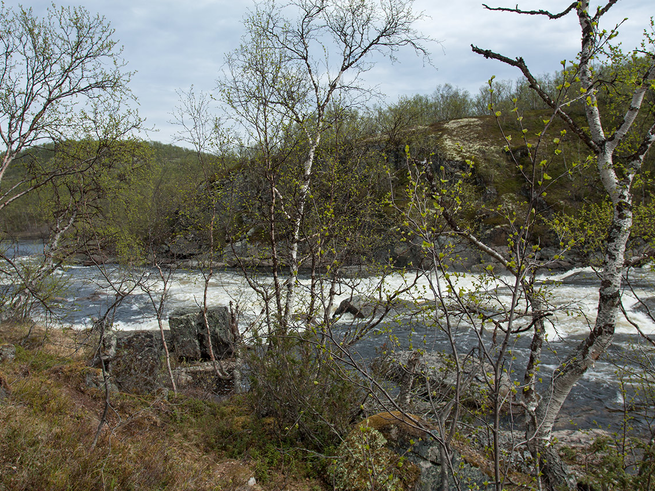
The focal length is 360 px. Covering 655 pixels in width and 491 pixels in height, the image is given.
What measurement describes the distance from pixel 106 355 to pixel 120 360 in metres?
0.89

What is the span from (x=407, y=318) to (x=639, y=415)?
22.8ft

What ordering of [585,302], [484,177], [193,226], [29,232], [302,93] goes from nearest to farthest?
[302,93], [193,226], [585,302], [484,177], [29,232]

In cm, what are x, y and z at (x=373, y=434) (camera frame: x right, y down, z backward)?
(62, 258, -498)

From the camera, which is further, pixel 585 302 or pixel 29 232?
pixel 29 232

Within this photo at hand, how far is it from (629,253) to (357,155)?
19.4 ft

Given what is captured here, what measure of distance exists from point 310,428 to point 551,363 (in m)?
9.42

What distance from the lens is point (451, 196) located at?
11.3 feet

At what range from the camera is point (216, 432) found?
6687 millimetres

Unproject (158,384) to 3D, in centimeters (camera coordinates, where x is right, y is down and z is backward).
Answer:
(-388, 318, -818)

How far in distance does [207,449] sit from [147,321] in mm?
11474

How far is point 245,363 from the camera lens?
6883mm

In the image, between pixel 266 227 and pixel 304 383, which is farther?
pixel 266 227

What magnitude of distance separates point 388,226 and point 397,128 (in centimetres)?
705

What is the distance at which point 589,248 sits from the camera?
29.0 ft

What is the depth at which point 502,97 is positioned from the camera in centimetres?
6279

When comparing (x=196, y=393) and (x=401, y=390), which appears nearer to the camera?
(x=401, y=390)

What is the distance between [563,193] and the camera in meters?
32.2

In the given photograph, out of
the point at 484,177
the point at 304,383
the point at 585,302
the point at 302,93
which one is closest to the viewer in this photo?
the point at 304,383

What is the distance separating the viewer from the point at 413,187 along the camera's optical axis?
3216 millimetres

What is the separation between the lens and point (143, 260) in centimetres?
1022

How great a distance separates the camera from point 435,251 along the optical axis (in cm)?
293

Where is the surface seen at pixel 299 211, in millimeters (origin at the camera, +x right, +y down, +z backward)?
(-564, -668, -7106)
